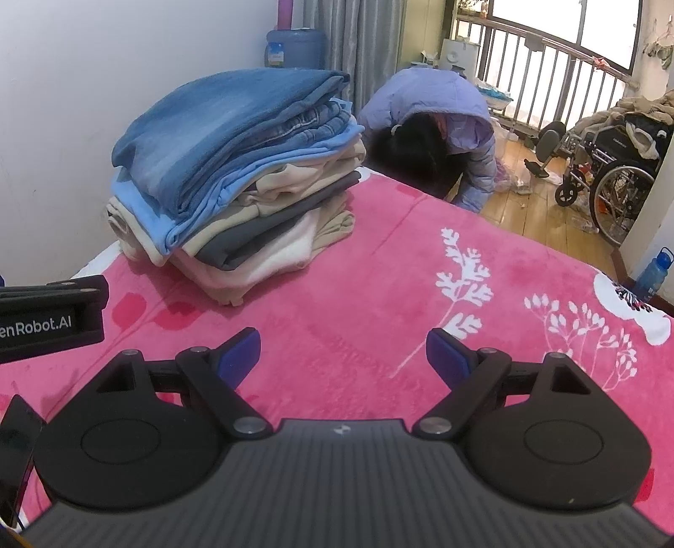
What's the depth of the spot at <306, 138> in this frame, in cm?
about 32.0 centimeters
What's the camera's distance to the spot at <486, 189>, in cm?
about 96.1 centimeters
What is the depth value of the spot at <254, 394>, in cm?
about 23.4 centimeters
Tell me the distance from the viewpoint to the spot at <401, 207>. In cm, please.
about 45.1 centimeters
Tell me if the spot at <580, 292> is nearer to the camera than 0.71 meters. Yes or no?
yes
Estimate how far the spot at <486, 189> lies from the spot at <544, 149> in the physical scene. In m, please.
about 0.954 meters
